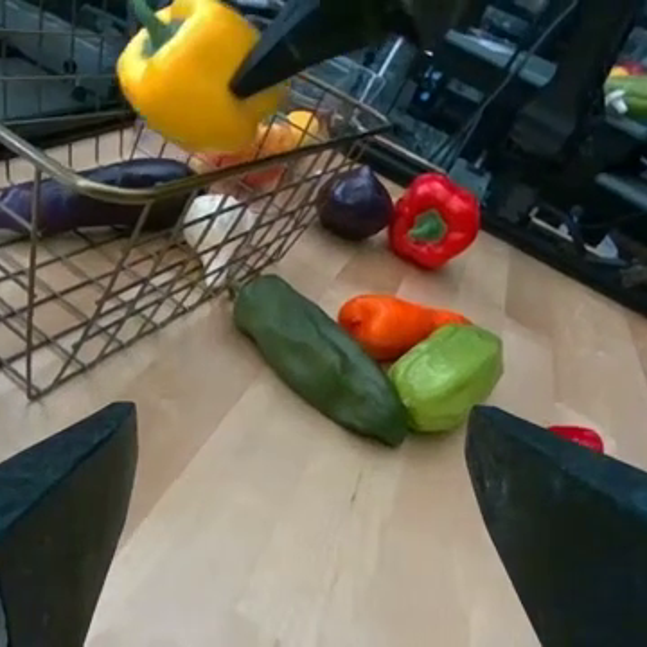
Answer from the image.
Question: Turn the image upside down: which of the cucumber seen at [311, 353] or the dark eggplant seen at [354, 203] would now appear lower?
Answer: the dark eggplant

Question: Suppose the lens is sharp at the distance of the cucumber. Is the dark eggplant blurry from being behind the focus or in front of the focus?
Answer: behind the focus

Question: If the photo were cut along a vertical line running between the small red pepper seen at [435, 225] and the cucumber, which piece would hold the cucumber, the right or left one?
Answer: left

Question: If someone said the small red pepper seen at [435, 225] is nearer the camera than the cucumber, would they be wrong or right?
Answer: wrong

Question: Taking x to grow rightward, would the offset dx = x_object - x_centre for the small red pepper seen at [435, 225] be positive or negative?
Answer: positive

